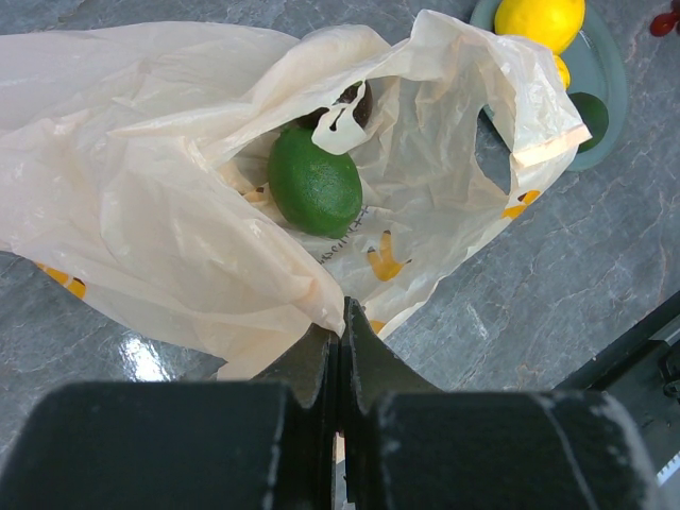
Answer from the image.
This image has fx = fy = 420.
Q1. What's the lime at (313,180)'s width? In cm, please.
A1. 7.7 cm

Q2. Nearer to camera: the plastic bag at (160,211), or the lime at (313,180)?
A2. the plastic bag

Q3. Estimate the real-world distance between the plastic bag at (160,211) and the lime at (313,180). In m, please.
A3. 0.152 m

